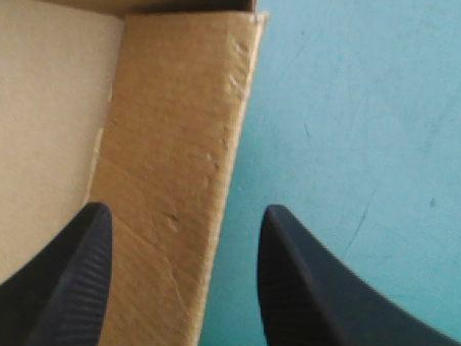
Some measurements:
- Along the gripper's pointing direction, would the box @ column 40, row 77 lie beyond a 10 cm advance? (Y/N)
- Y
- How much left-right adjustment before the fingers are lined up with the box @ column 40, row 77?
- Roughly 7.8 cm left.
